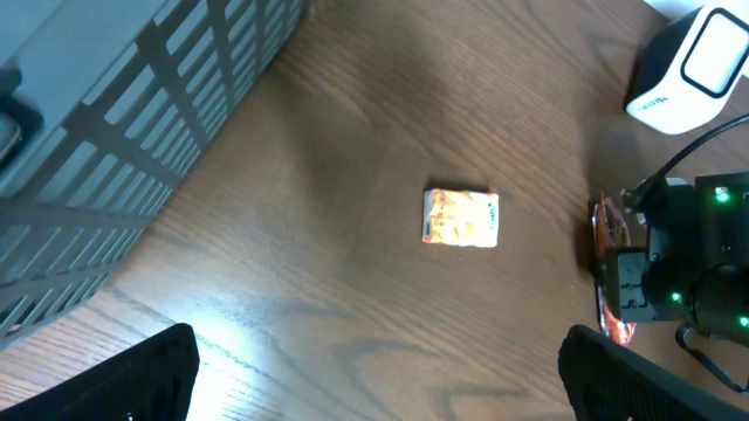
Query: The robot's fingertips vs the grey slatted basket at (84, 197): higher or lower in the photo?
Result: lower
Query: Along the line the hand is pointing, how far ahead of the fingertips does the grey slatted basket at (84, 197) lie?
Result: 8.9 cm
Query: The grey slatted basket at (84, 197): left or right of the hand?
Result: left
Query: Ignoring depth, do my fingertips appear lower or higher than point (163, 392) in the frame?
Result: higher
